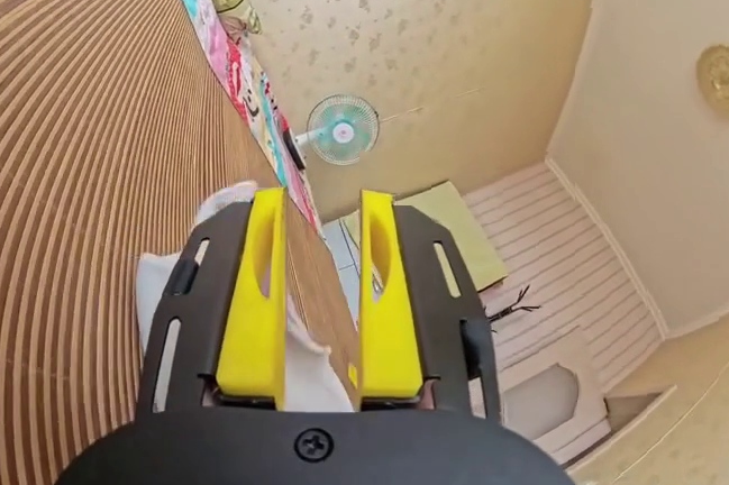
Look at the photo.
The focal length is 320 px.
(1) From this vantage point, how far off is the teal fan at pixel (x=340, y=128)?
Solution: 196 cm
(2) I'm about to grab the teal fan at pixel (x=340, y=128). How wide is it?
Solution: 45 cm
